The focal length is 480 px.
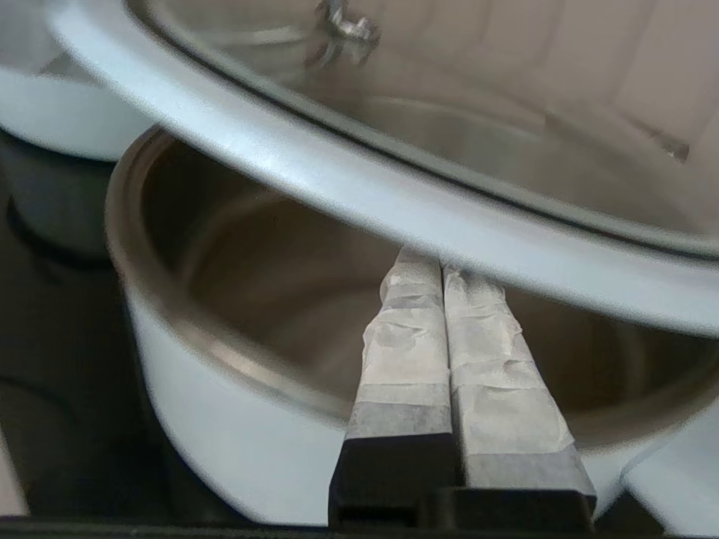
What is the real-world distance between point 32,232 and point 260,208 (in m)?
0.160

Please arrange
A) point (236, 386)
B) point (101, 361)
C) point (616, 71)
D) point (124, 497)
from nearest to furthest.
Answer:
1. point (236, 386)
2. point (124, 497)
3. point (101, 361)
4. point (616, 71)

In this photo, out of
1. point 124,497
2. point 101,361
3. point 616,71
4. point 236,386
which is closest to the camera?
point 236,386

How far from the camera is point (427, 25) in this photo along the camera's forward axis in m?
0.519

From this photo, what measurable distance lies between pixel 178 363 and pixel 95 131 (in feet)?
1.049

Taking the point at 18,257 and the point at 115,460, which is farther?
the point at 18,257

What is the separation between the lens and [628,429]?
150 mm

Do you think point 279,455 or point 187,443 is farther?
point 187,443

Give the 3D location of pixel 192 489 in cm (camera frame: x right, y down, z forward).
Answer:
(-7.5, 9.9, 22.2)

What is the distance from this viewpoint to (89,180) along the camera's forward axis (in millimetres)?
422

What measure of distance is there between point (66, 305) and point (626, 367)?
326mm

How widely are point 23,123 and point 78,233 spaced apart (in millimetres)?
137

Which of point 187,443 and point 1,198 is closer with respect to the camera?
point 187,443

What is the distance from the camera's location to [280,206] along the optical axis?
36.3 centimetres

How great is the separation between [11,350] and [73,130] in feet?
0.726

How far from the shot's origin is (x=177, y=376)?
0.187 m

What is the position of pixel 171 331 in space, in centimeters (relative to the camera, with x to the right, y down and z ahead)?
(-6.3, 2.1, 16.7)

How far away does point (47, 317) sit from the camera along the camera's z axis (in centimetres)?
29.5

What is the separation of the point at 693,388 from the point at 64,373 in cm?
29.3

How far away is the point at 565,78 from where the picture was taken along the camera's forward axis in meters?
0.417

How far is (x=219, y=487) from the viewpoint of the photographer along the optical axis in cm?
21.8

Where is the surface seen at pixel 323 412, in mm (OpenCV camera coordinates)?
(-11, 43, 147)

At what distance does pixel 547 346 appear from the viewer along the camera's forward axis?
293 millimetres
